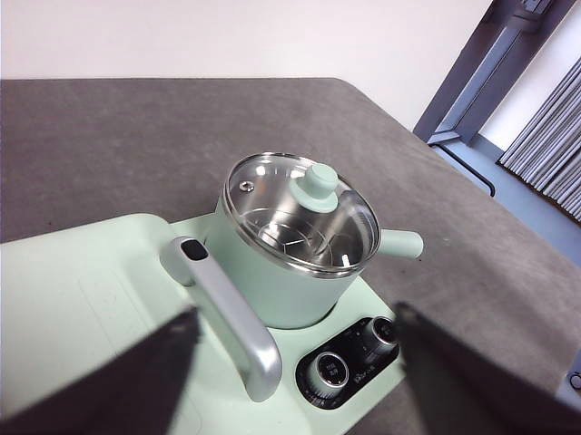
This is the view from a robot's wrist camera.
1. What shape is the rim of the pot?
Round
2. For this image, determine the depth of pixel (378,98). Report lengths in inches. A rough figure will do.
It's 54 in away.
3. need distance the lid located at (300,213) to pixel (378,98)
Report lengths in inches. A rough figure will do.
The distance is about 44 in.
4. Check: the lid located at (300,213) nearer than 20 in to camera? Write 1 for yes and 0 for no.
1
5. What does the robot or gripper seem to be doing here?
Working at a small cooking appliance
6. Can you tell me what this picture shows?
A pale green cooking appliance with a lidded pot, a grey handle and two control knobs sits on a brownish-grey surface, with blurry dark shapes near the bottom of the view.
